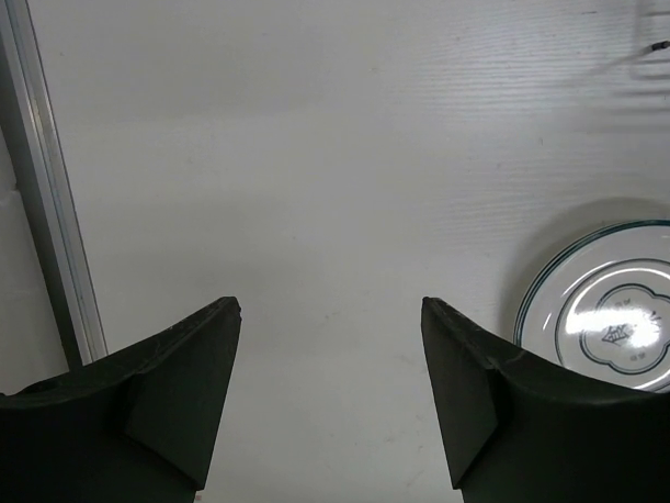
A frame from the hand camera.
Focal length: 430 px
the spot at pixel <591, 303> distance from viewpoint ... 0.333 m
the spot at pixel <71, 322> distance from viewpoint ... 0.411 m
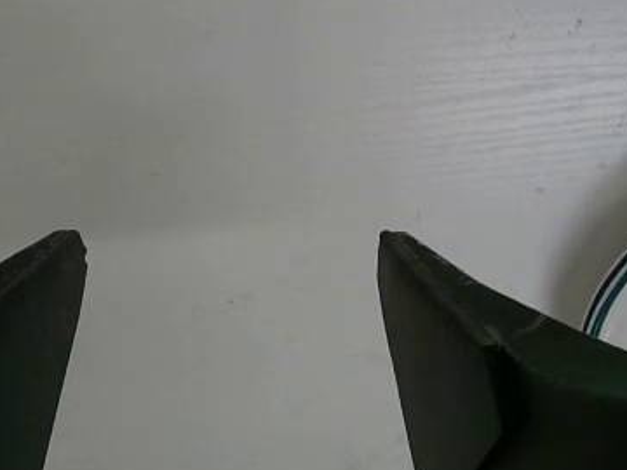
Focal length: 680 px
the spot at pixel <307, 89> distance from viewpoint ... 0.247 m
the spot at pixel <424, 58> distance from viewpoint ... 0.241 m
